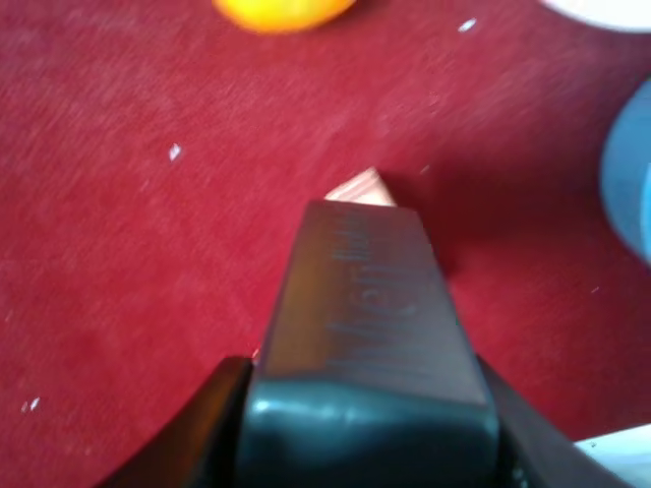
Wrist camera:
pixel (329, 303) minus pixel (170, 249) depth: -19.9 centimetres.
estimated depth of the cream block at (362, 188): 27.8 centimetres.
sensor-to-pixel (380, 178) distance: 29.6 centimetres.
